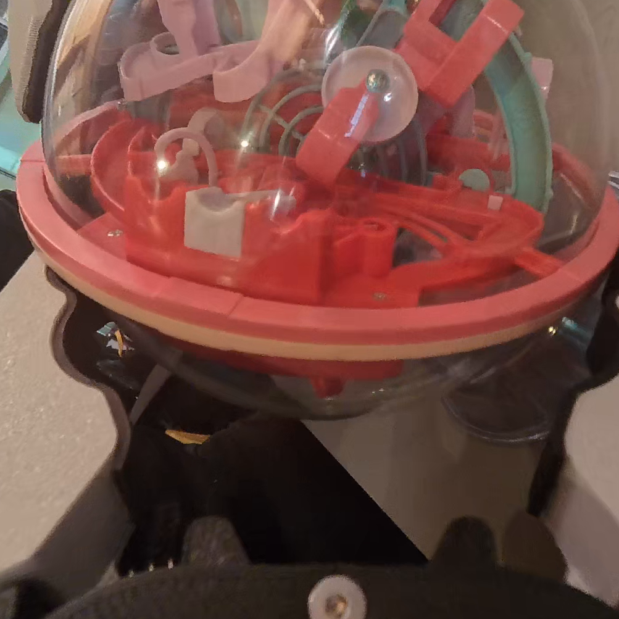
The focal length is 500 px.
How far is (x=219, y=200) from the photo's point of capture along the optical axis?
8.8 centimetres

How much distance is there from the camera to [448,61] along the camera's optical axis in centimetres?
9.2

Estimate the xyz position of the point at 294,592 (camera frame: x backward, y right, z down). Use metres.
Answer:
(-0.054, -0.001, 0.028)

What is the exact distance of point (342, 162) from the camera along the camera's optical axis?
0.087 metres

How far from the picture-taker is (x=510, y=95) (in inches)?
3.77

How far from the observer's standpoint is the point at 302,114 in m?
0.091

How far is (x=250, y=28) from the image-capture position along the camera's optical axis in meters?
0.094

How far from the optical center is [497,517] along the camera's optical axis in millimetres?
163

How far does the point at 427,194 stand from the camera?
0.092 metres

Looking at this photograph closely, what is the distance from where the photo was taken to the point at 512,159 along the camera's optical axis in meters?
0.096
